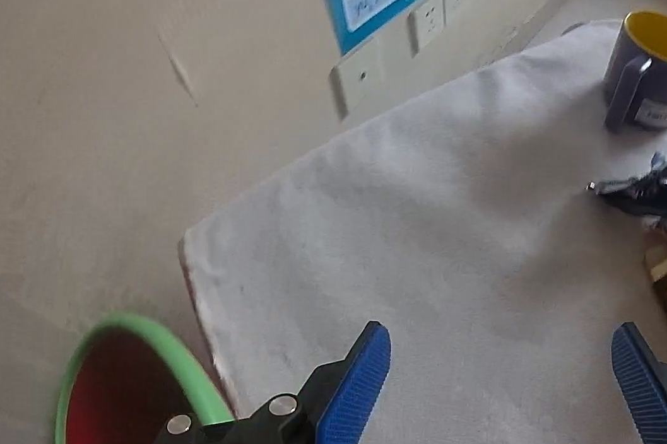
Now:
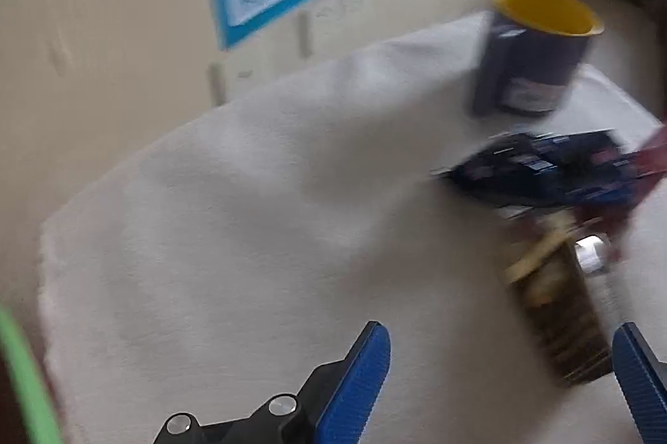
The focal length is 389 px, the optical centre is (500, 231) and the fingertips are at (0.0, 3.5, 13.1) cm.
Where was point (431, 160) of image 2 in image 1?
[581, 174]
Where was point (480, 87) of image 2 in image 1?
[614, 107]
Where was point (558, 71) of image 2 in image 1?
out of view
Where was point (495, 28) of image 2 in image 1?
[630, 59]
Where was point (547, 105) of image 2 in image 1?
out of view
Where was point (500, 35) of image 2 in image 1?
[637, 68]
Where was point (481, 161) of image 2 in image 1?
[636, 184]
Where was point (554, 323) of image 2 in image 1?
out of view
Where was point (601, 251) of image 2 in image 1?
out of view
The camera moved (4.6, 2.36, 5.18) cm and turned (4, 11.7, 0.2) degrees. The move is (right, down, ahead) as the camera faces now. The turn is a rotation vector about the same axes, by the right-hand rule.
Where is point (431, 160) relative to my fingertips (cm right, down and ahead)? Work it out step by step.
In image 1: (581, 174)
Lens distortion: small
Corrected for the turn = (581, 174) rotated by (-4, -11.7, -0.2) degrees = (500, 202)
Shift in x = 500 - 431 = 69 px
Pixels from centre = 500 - 500 = 0 px
Depth = (focal length · move right - pixels from centre · move ahead) / shift = (389 · 4.6 - 0 · 5.18) / 69 = (1789.4 - 0) / 69 = 1789.4 / 69 = 25.9 cm
Right of the camera = (x - centre x) · depth / focal length = (431 - 500) · 25.9 / 389 = -4.6 cm
Down from the camera = (y - centre y) · depth / focal length = (160 - 231) · 25.9 / 389 = -4.7 cm
From the fingertips = (right, down, depth) - fingertips = (-4.6, -4.7, 25.9) - (0.0, 3.5, 13.1) = (-4.6, -8.2, 12.8) cm
Between the fingers? no
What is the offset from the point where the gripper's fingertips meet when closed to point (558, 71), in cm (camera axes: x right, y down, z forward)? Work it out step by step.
In image 1: out of view, so can't triangulate
Estimated depth ≈ 27.2 cm
Right of the camera ≈ 4.3 cm
Down from the camera ≈ -12.0 cm
From the fingertips = (right, down, depth) - fingertips = (4.3, -12.0, 27.2) - (0.0, 3.5, 13.1) = (4.3, -15.5, 14.1) cm
Between the fingers? no
